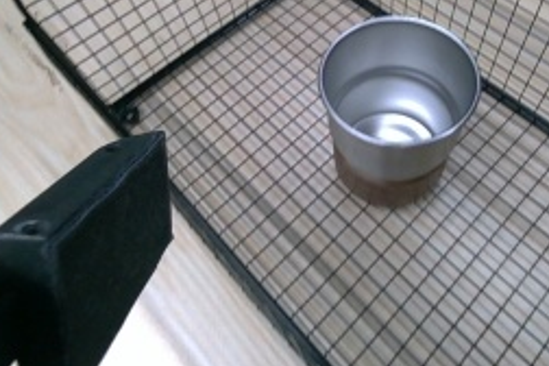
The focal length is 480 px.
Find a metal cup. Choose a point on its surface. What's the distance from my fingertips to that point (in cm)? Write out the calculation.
Where the fingertips would meet: pixel (361, 145), depth ≈ 11.2 cm
Metal cup: pixel (399, 81), depth ≈ 28.6 cm
Forward = object depth - fingertip depth = 28.6 - 11.2 = 17.4 cm
Right of the fingertips ≈ 3.7 cm
Down from the fingertips ≈ -2.8 cm
Distance = √(forward² + right² + down²) = √(17.4² + 3.7² + (-2.8)²) = 18.0 cm
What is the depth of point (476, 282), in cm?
26.4
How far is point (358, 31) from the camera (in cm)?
25.1
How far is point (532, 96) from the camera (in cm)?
32.5
